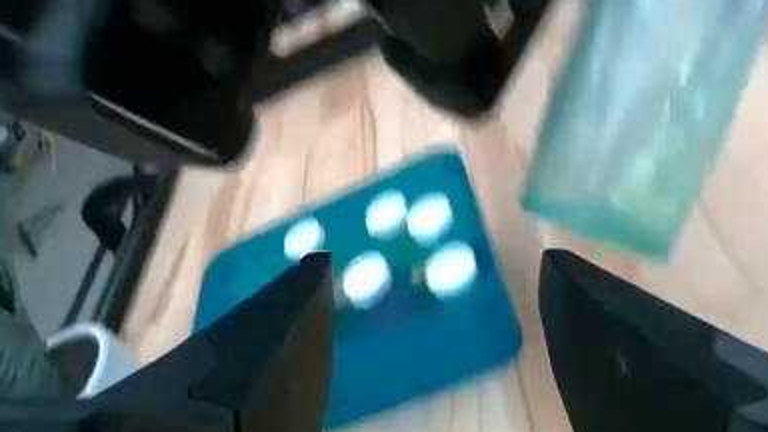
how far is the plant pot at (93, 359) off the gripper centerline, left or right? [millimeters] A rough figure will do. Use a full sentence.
The lateral move that lines the hand up with the plant pot at (93, 359) is 200 mm left.
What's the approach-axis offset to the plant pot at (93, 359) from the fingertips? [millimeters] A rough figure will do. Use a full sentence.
Moving straight along its axis, the tool tip reaches the level of the plant pot at (93, 359) after 253 mm.
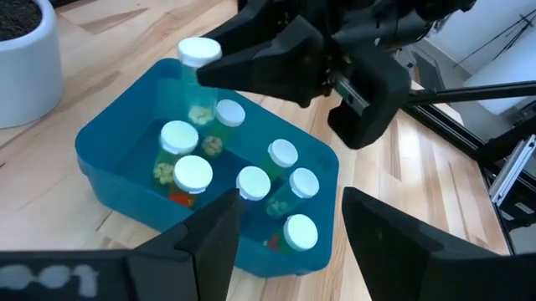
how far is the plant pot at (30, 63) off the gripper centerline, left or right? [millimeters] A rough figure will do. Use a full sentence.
The lateral move that lines the hand up with the plant pot is 175 mm left.
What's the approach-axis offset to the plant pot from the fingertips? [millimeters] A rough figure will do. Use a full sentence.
Moving straight along its axis, the tool tip reaches the level of the plant pot after 97 mm.
